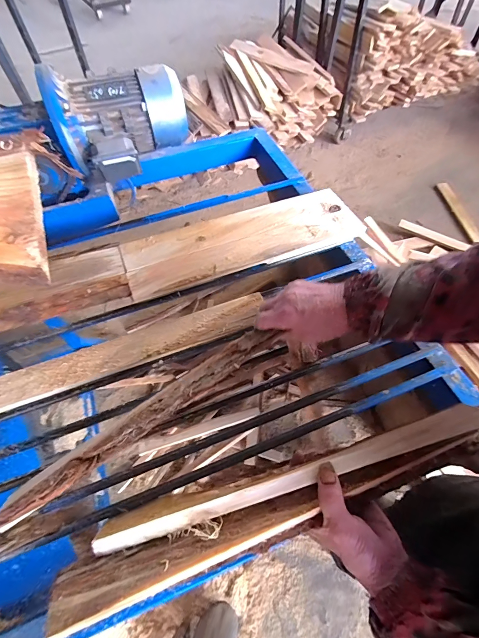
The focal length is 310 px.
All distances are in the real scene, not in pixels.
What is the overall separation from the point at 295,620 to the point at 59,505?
3.277 feet

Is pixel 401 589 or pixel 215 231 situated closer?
pixel 401 589

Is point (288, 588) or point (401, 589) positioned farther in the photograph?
point (288, 588)

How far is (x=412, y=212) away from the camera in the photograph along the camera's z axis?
1.86m

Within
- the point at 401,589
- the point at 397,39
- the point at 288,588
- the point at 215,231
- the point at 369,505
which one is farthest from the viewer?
the point at 397,39

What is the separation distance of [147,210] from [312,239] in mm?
1557

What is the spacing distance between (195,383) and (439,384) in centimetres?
37.7

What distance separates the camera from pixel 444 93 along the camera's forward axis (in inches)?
77.15

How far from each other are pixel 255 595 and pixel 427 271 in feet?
3.80

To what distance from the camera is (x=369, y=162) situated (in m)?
2.02

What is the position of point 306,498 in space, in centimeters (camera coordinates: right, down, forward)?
(7.4, 19.8, 33.9)

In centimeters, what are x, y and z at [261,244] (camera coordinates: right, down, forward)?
(4.3, -14.6, 60.0)

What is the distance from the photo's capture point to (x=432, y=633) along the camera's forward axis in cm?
26.8

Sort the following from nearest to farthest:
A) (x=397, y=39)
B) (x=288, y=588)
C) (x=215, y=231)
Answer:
(x=215, y=231) → (x=288, y=588) → (x=397, y=39)

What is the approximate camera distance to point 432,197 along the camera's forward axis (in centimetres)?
184.5

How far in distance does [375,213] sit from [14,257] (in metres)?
1.97

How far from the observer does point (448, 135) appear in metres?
2.16

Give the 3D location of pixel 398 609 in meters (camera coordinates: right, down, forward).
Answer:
(0.149, 0.273, 0.289)

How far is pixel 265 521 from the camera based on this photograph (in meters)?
0.33

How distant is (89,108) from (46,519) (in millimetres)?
678

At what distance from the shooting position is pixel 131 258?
22.85 inches

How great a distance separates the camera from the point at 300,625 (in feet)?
3.16

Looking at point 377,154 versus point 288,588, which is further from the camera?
point 377,154
